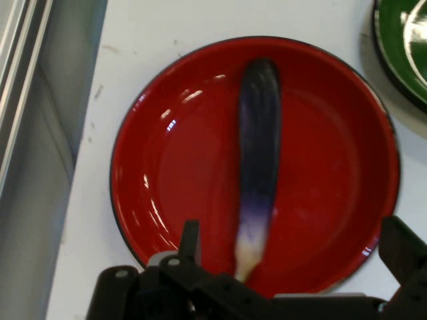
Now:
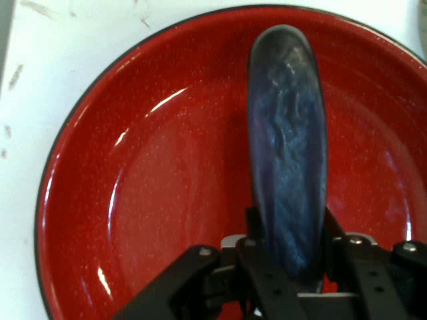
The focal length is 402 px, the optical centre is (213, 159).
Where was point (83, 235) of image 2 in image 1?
[138, 183]
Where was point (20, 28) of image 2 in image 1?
[101, 62]
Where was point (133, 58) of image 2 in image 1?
[167, 73]
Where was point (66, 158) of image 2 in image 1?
[129, 133]
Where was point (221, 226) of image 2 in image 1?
[226, 177]
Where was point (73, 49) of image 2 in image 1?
[134, 73]
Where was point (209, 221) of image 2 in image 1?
[218, 174]
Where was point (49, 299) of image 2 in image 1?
[118, 214]
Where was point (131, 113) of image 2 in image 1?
[169, 108]
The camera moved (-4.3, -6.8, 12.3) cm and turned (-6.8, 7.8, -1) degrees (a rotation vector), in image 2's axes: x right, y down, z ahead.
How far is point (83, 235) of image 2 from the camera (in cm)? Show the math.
Match in image 1: (138, 183)
Lens distortion: small
Without the rotation = (138, 183) rotated by (6.8, -7.8, 1) degrees = (79, 133)
Disparity in y = 133 - 235 = -102 px
Pixels from centre = 133 - 159 = -26 px
Depth = (focal length * move down - pixels from centre * move ahead) / disparity = (402 * (-6.8) - (-26) * 12.3) / (-102) = (-2733.6 - (-319.8)) / (-102) = -2413.8 / (-102) = 23.7 cm
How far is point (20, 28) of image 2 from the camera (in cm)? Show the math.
Match in image 1: (101, 62)
Lens distortion: small
Without the rotation = (101, 62) rotated by (6.8, -7.8, 1) degrees = (36, 1)
Disparity in y = 1 - 28 = -27 px
Pixels from centre = 1 - 159 = -158 px
Depth = (focal length * move down - pixels from centre * move ahead) / disparity = (402 * (-6.8) - (-158) * 12.3) / (-27) = (-2733.6 - (-1943.4)) / (-27) = -790.2 / (-27) = 29.3 cm
